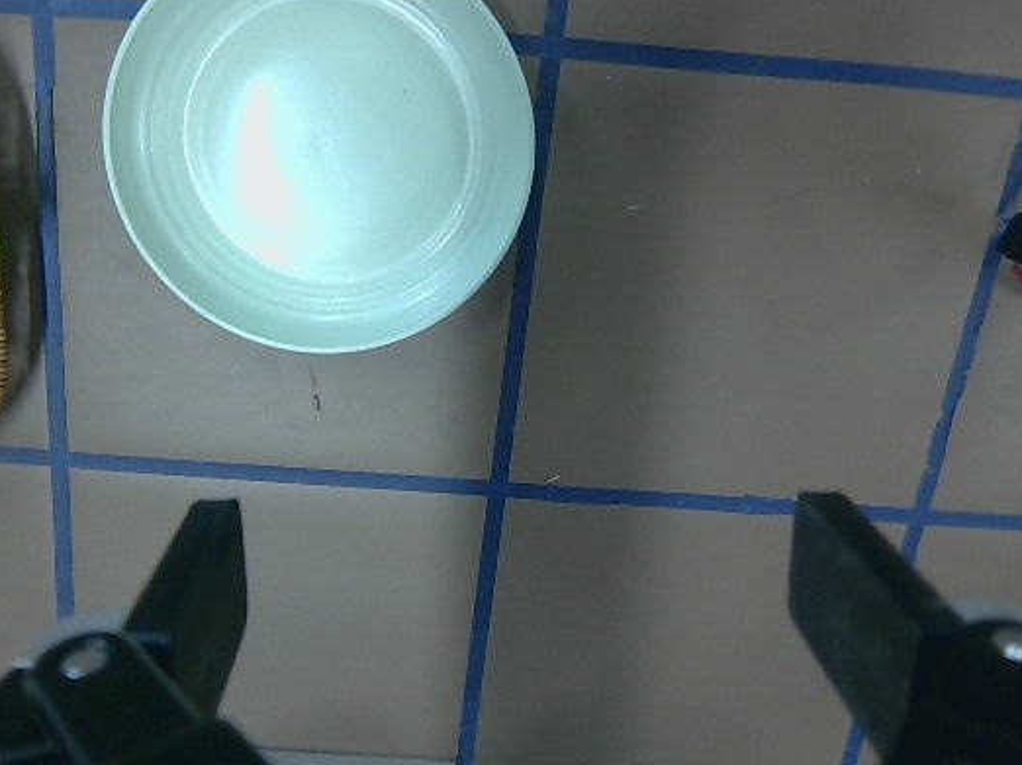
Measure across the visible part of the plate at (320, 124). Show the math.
Real size ≈ 19.6 cm
Edge pixels: (104, 137), (533, 137)
Size in the image = 533 - 104 = 429 px
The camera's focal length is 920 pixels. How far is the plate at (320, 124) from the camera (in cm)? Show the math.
Depth = focal length · real size / size in the image = 920 · 19.6 / 429 = 42.0 cm
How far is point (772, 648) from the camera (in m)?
0.54
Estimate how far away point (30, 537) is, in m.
0.51
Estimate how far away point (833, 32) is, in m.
0.43
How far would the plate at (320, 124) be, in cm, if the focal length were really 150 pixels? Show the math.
Depth = focal length · real size / size in the image = 150 · 19.6 / 429 = 6.9 cm
